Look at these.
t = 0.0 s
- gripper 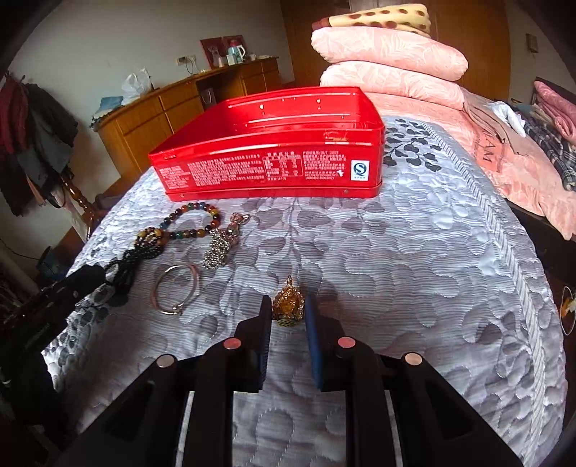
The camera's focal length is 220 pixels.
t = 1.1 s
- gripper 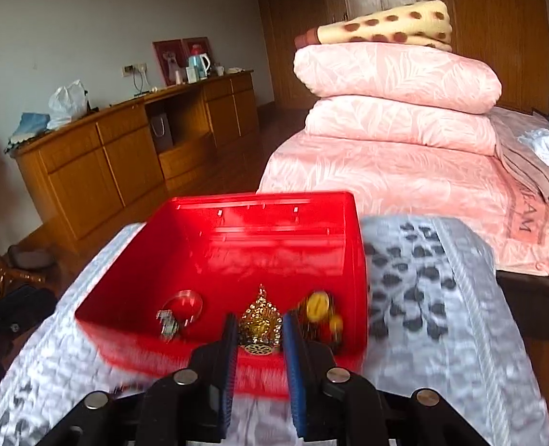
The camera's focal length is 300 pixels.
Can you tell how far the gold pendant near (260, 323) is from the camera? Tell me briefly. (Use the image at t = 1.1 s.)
Around 0.125 m.
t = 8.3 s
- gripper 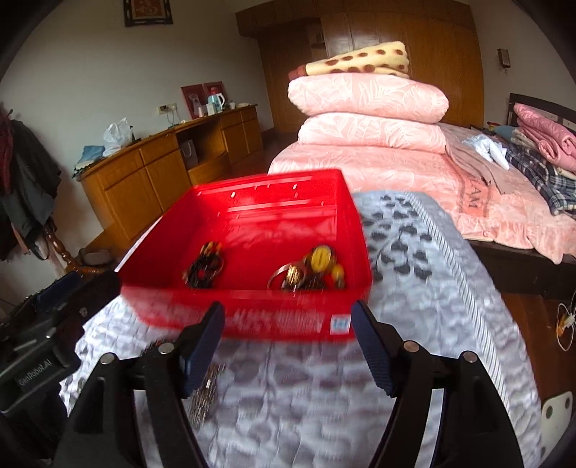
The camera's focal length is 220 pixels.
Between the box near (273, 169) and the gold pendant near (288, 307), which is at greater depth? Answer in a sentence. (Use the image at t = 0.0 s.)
My answer is the box.
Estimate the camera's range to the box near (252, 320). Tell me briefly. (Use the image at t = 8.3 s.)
Close to 0.165 m.
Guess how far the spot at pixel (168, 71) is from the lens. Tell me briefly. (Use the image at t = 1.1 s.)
About 2.336 m from the camera.
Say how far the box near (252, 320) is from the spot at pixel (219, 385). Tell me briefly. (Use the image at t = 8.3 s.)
Around 0.070 m.
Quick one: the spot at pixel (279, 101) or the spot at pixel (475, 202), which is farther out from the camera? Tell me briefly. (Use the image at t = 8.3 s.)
The spot at pixel (279, 101), I'd say.
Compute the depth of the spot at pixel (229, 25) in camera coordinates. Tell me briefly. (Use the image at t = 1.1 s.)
Looks like 2.978 m.
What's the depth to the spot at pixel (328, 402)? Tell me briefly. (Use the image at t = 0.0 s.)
0.094 m, roughly.
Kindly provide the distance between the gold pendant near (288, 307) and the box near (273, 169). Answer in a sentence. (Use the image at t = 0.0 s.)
It's about 0.124 m.
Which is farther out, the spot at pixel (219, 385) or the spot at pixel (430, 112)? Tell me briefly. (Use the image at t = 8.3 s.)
The spot at pixel (430, 112), I'd say.
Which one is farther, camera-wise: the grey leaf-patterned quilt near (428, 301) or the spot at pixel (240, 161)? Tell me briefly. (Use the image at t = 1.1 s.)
Looks like the spot at pixel (240, 161).
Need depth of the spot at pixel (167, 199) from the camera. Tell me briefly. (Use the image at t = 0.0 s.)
Roughly 0.258 m from the viewpoint.
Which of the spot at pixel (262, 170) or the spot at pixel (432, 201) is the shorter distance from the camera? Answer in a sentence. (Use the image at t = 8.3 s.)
The spot at pixel (432, 201) is nearer the lens.
